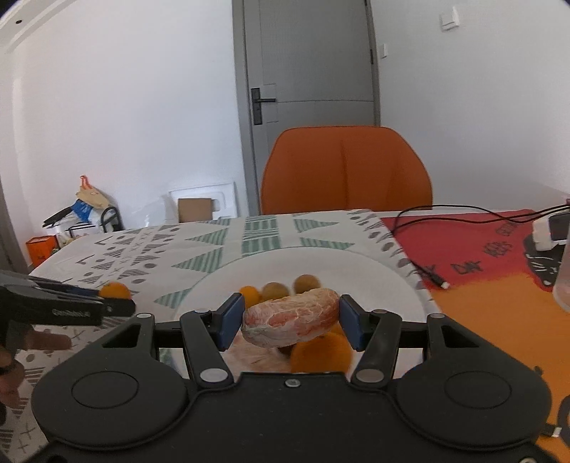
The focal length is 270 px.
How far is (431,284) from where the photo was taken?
0.917 feet

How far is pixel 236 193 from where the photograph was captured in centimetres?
166.6

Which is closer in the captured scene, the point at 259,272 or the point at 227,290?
the point at 227,290

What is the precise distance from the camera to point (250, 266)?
27.8 centimetres

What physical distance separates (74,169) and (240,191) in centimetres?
136.8

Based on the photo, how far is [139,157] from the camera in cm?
152.9

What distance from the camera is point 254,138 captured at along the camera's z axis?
1542mm

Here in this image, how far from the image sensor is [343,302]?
123 mm

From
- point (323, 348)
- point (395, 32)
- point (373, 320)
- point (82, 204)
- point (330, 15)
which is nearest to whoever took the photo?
point (373, 320)

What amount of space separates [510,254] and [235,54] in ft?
5.416

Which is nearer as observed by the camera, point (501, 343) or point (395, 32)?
point (501, 343)

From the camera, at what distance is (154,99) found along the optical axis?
1.383 meters

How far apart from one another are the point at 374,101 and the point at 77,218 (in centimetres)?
220.4

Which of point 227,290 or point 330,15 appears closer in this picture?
point 227,290

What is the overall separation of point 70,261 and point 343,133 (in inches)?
30.18

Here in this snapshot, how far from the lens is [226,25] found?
1226mm

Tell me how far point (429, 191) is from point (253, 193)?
1.206 meters

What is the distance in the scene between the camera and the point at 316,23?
1.254m

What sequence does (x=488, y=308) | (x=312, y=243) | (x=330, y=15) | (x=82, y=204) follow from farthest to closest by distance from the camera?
(x=82, y=204) > (x=330, y=15) > (x=312, y=243) > (x=488, y=308)

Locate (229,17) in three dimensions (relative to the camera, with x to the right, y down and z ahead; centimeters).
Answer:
(-39.5, -135.0, 120.5)

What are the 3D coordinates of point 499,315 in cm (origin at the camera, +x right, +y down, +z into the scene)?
(22.2, 8.6, 21.2)

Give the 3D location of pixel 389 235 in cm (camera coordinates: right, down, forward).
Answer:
(13.5, -0.1, 35.5)

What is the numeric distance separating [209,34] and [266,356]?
177.6 cm
